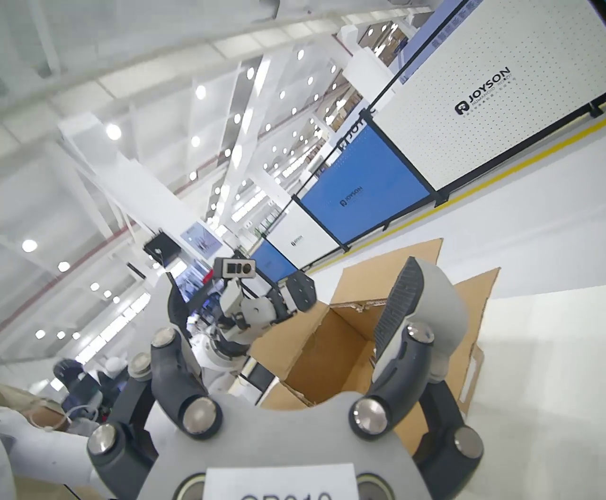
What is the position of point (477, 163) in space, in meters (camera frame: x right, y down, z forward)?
(1.588, -0.772, 1.862)

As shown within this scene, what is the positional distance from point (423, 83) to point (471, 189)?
38.48 inches

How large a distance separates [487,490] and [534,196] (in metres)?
1.73

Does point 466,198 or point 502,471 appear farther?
point 466,198

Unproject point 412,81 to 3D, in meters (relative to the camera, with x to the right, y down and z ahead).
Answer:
(0.942, -1.371, 1.705)

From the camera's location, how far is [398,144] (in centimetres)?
211.0

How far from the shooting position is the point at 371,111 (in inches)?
81.85

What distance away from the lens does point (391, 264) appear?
490 millimetres

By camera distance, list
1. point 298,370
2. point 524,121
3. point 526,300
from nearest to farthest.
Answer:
point 526,300
point 298,370
point 524,121

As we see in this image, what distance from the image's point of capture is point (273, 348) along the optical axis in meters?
0.59

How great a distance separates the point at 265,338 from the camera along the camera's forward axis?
2.036 feet

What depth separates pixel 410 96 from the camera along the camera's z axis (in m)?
1.78

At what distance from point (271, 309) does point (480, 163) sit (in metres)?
2.39

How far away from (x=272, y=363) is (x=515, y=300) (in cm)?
52.3

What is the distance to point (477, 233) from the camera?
148.6cm

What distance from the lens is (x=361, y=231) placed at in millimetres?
3121

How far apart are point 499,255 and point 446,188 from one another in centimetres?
117.7

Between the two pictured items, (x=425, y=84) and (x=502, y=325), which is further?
(x=425, y=84)

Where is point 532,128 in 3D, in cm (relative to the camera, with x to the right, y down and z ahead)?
(176.3, -92.6, 148.7)

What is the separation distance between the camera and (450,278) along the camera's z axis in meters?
1.41

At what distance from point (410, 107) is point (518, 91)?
2.422 ft

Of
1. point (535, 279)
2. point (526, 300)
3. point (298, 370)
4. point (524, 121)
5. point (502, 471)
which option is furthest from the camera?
point (524, 121)

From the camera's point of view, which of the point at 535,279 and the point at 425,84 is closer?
the point at 535,279
